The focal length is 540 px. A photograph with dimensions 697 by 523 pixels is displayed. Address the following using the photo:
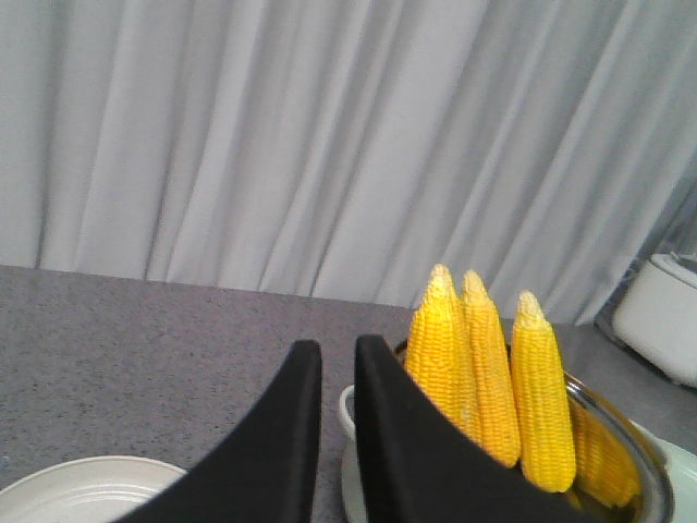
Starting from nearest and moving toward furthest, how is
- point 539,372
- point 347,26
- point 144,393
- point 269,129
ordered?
point 539,372, point 144,393, point 347,26, point 269,129

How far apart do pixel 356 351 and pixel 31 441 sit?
44.8 cm

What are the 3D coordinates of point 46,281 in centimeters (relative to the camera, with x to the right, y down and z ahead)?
(-35.8, 5.1, 67.1)

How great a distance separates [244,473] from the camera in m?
0.07

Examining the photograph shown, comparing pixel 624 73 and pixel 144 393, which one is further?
pixel 624 73

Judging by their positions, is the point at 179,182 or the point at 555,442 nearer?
the point at 555,442

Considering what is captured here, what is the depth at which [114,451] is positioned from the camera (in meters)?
0.47

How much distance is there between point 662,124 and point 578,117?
16.2 cm

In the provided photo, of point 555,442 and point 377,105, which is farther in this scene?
point 377,105

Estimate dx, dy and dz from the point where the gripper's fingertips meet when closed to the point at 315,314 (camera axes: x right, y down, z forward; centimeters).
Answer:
(-3.1, 7.8, 66.4)

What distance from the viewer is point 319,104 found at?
27.45 inches

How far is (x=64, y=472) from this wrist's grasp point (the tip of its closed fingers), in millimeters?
381

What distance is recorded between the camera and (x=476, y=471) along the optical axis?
69mm

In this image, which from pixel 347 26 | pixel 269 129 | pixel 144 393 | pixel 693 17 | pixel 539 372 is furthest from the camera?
pixel 693 17

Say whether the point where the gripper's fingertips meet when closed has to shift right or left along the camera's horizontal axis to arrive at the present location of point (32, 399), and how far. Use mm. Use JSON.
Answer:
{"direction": "left", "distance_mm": 277}

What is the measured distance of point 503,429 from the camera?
484 mm

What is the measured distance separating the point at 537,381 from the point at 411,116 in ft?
1.29

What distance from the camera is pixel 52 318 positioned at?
0.61 metres

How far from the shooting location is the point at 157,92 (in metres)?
0.64

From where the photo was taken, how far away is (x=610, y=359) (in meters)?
0.94

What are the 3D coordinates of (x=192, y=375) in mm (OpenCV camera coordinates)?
(-157, 147, 590)

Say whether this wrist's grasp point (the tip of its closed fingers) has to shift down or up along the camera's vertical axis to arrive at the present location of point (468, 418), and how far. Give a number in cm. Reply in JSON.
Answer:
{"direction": "down", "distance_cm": 12.1}

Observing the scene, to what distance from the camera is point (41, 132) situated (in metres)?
0.63

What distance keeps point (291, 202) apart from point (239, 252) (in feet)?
0.35

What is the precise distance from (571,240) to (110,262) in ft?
2.44

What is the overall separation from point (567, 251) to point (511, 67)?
36.7cm

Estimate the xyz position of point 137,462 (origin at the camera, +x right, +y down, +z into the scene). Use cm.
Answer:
(-15.8, 17.7, 43.3)
